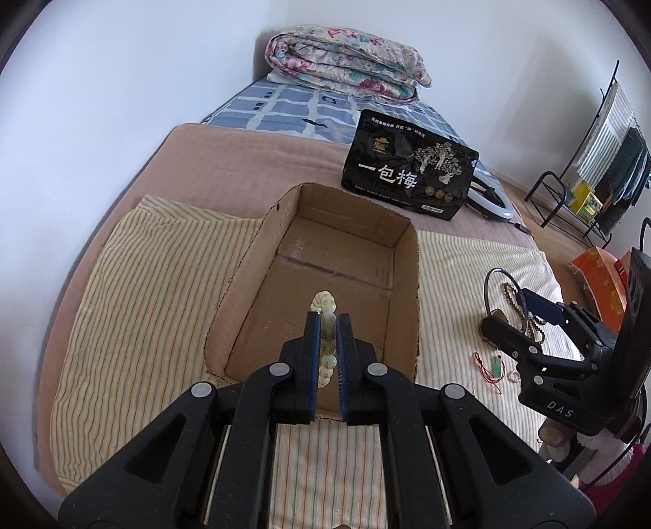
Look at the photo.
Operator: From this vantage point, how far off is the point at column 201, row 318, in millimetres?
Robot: 240
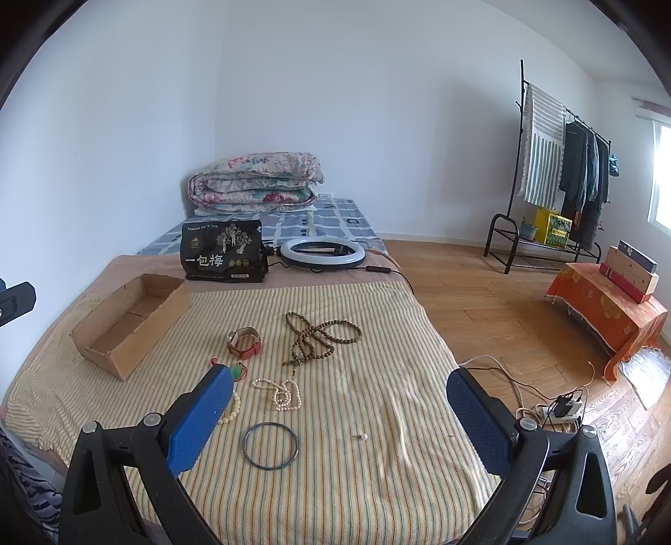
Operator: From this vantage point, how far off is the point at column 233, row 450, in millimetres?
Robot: 256
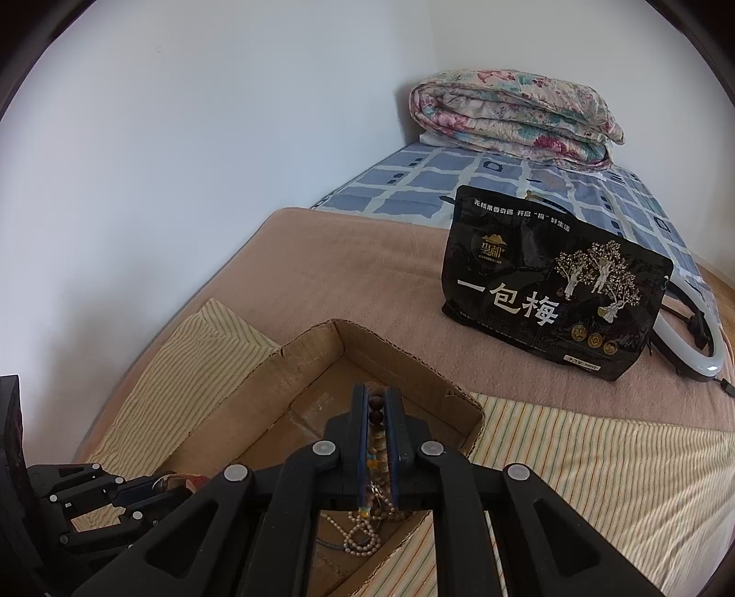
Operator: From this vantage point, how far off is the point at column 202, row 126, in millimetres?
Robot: 323
